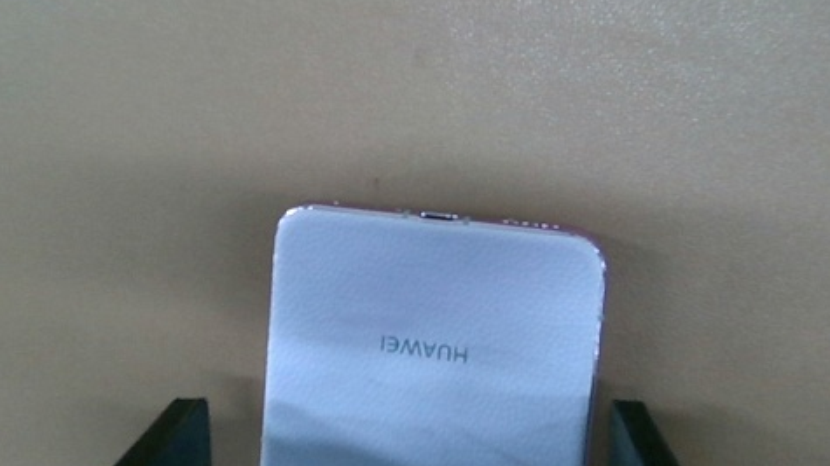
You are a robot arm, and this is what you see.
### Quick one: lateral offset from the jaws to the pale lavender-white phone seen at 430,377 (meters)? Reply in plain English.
Estimate: 0.006 metres right.

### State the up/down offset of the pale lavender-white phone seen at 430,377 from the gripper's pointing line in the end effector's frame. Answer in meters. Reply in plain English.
Jog 0.016 metres up.

